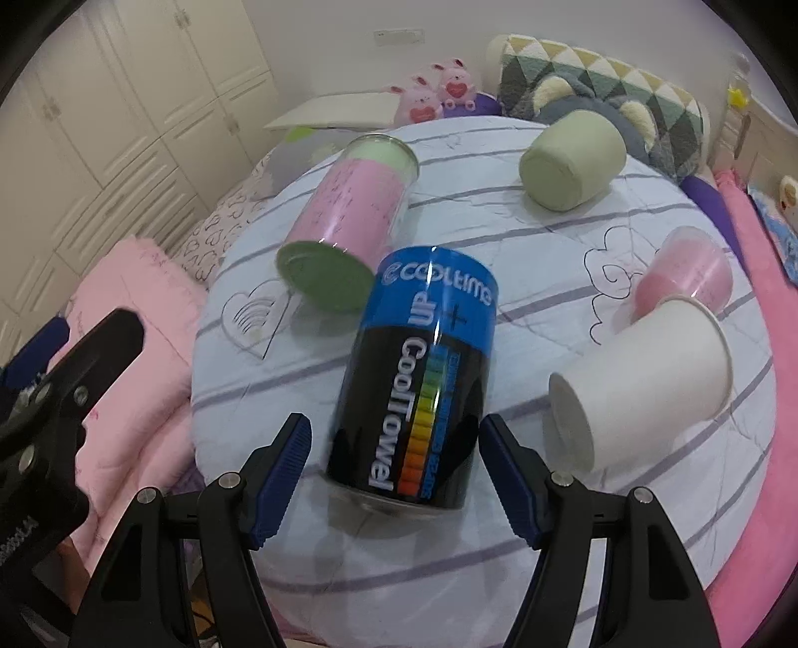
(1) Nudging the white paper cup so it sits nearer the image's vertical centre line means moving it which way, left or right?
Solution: Left
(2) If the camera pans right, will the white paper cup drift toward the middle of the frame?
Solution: Yes
